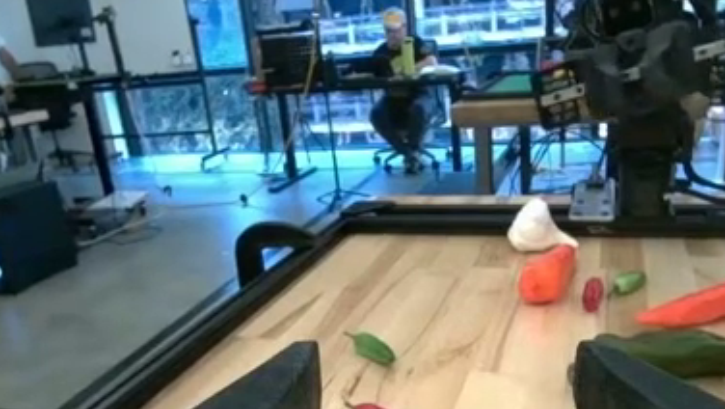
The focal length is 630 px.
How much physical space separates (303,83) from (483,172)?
2498mm

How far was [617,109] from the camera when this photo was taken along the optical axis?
51.3cm

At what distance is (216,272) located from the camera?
3.193 metres

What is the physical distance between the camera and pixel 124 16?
5.372 meters

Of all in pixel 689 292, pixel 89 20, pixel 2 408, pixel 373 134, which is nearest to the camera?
pixel 689 292

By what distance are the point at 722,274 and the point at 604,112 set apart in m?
0.202

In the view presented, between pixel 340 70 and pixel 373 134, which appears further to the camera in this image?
pixel 373 134

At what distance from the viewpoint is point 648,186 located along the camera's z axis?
2.277ft

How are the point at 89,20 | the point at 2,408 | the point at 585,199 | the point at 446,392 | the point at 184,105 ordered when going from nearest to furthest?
1. the point at 446,392
2. the point at 585,199
3. the point at 2,408
4. the point at 89,20
5. the point at 184,105

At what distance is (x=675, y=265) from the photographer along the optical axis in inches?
23.79

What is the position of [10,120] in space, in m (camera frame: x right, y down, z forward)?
(-1.814, -0.426, 3.346)

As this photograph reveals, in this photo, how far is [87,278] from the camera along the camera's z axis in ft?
10.797

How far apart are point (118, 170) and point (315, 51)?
2.357m

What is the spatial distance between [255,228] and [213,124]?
481.0cm

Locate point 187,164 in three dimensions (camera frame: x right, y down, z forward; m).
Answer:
(-1.500, -0.330, 5.524)

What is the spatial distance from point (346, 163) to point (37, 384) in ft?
9.602

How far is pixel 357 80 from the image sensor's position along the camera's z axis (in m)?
4.189

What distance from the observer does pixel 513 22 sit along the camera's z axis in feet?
13.623

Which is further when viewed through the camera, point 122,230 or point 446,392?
point 122,230

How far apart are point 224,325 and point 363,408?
0.204 m

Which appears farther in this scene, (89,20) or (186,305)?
(89,20)

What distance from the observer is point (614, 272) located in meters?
0.604

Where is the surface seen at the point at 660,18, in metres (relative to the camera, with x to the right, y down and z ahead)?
(0.258, -0.160, 0.544)
